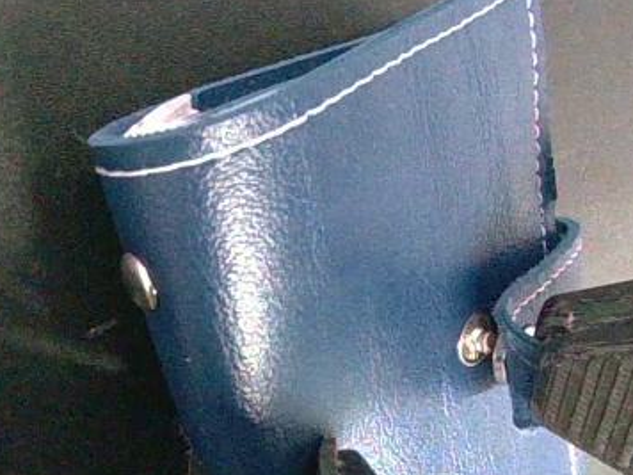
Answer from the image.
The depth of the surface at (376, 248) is 8.9cm.
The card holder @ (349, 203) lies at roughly 8.4cm from the camera.
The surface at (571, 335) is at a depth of 9.6cm.
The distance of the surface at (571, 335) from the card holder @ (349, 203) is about 3.7cm.
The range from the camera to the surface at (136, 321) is 8.9cm.
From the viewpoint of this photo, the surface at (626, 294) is 9.9cm away.
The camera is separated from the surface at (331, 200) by 8.1cm.
